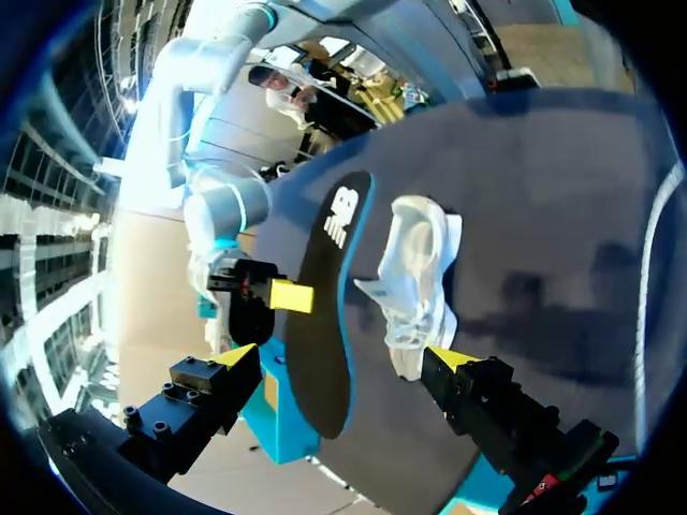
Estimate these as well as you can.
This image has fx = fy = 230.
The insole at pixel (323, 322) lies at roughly 0.177 m from the camera.
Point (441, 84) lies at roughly 0.528 m from the camera.
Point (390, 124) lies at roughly 0.487 m from the camera.
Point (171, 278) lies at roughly 1.881 m from the camera.
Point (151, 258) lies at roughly 1.696 m from the camera.
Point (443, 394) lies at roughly 0.075 m from the camera.
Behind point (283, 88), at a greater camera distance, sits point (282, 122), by 0.867 m.
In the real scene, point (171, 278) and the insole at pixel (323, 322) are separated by 2.458 m, point to point.
